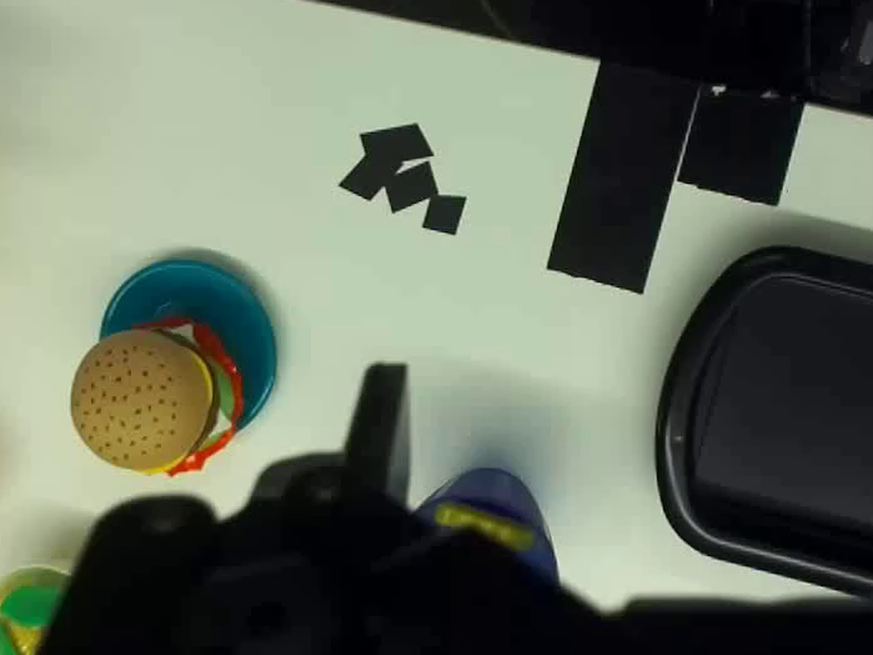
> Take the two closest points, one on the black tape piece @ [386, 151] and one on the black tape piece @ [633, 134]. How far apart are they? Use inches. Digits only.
2.9
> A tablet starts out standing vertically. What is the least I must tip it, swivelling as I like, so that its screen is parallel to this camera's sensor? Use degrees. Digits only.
77
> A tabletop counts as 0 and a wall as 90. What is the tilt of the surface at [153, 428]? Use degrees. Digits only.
12
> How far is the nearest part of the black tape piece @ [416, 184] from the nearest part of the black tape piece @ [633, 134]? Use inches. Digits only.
2.6
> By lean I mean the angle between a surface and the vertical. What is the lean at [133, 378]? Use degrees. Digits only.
73
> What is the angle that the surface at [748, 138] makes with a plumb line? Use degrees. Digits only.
89
